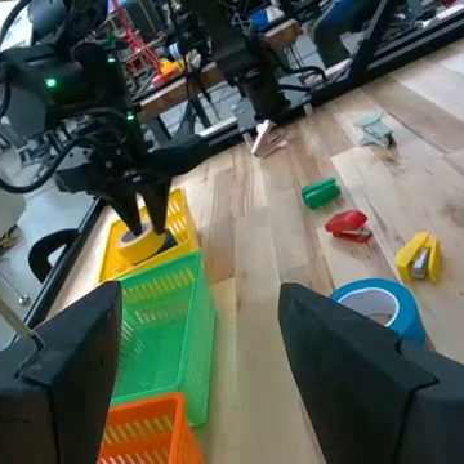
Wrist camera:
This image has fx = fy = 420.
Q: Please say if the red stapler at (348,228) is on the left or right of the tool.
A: right
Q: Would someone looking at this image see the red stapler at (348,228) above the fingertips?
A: yes
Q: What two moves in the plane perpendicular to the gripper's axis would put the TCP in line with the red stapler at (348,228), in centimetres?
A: right by 15 cm / down by 6 cm
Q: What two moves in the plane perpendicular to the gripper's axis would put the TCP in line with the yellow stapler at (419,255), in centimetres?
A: right by 17 cm / down by 6 cm
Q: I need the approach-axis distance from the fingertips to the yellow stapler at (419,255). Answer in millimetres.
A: 185 mm
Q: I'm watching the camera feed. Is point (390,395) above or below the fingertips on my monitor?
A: below
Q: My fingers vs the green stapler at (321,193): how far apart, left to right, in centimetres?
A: right by 15 cm
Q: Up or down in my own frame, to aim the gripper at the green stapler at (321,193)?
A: down
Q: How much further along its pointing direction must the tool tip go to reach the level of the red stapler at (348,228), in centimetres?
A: 25 cm
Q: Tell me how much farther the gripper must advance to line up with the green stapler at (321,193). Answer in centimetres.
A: 34 cm
